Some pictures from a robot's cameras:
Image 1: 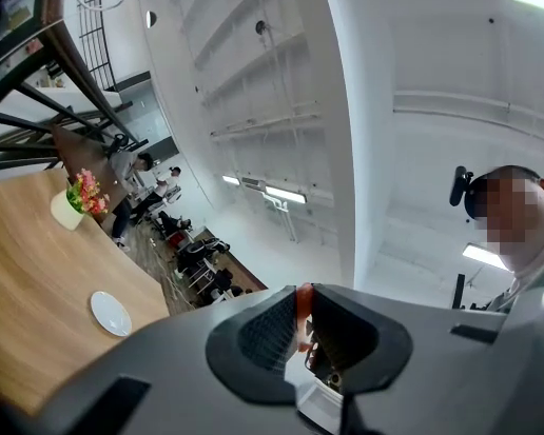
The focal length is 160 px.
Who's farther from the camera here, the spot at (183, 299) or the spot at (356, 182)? the spot at (183, 299)
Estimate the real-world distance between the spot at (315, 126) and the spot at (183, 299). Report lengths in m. approximately 4.06 meters
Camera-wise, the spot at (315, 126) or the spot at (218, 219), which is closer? the spot at (315, 126)
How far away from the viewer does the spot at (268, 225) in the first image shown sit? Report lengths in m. approximately 5.12 meters
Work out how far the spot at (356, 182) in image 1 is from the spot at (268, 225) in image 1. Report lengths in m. approximately 4.13 meters
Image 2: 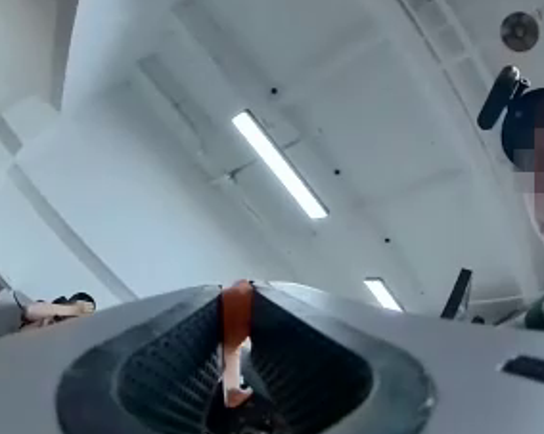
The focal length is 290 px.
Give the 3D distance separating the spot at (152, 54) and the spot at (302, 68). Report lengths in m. approximately 1.79 meters
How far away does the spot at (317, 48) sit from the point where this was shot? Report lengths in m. approximately 2.19 meters
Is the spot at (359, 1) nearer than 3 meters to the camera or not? yes
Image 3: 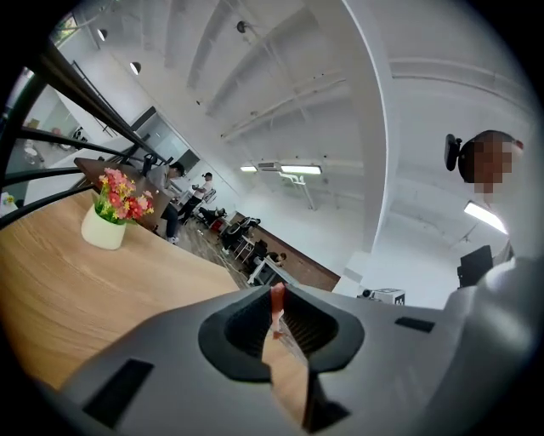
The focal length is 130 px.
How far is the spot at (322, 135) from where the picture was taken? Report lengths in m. approximately 2.35 meters
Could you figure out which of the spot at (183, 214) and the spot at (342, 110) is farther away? the spot at (183, 214)
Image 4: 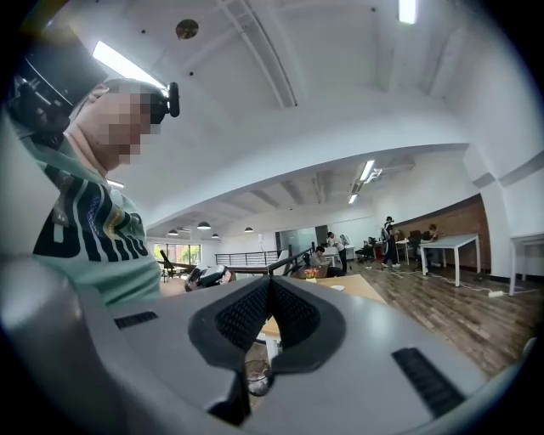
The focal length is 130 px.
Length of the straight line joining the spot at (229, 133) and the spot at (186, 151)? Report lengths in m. approximately 1.46 meters
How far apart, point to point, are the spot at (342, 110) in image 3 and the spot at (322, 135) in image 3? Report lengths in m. approximately 0.71 meters
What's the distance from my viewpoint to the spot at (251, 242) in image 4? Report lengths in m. approximately 7.80 meters
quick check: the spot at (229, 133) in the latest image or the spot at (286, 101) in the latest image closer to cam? the spot at (286, 101) in the latest image
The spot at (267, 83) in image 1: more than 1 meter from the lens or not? yes
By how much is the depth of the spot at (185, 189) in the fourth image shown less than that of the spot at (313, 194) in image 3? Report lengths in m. 1.33 meters
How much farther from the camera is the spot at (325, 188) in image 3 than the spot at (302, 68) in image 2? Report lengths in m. 1.01 meters
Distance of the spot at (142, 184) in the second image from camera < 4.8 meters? yes
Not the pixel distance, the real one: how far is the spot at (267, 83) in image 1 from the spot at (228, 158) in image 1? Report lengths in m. approximately 3.38 meters
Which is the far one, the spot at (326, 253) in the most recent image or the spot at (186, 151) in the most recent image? the spot at (326, 253) in the most recent image
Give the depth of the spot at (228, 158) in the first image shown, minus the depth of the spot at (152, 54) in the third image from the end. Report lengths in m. 2.88 meters
